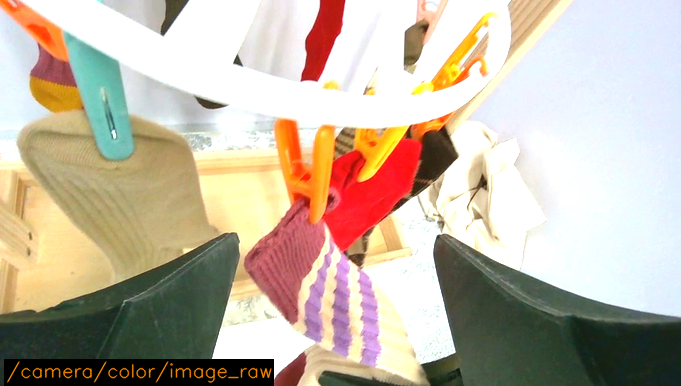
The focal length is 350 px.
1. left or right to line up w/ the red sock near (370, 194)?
Right.
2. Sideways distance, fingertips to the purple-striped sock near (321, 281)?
Left 1.1 cm.
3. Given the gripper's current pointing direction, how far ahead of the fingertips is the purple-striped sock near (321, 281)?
Approximately 1.7 cm.
